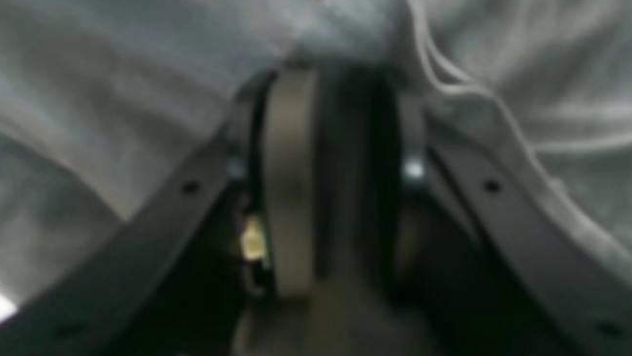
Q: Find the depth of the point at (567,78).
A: Looks like 110 mm.
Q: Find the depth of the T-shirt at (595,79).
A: Looks like 109 mm.
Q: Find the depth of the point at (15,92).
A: Looks like 117 mm.
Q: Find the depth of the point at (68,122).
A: Looks like 117 mm.
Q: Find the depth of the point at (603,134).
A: Looks like 110 mm.
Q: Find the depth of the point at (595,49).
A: Looks like 108 mm.
